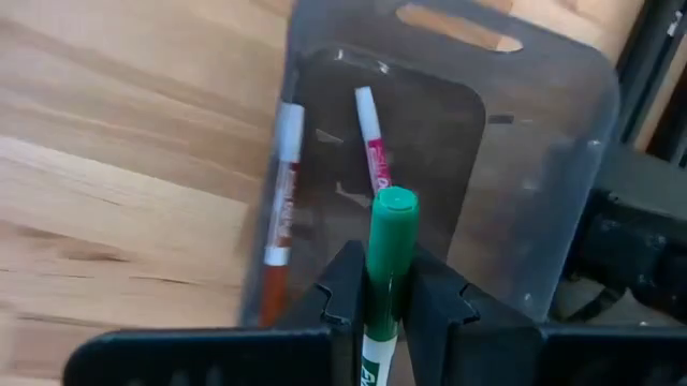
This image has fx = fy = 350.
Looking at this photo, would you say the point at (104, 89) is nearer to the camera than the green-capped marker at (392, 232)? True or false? False.
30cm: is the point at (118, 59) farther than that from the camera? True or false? False.
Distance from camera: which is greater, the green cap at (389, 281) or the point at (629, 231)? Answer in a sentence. Of the pair the green cap at (389, 281) and the point at (629, 231), the one farther out is the point at (629, 231).
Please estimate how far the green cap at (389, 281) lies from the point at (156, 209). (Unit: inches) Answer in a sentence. The green cap at (389, 281) and the point at (156, 209) sit about 7in from each other.
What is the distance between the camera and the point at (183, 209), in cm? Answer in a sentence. Seen from the camera, the point at (183, 209) lies at a depth of 20cm.
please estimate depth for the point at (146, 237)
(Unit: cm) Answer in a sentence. Measured from the camera, the point at (146, 237) is 20cm away.
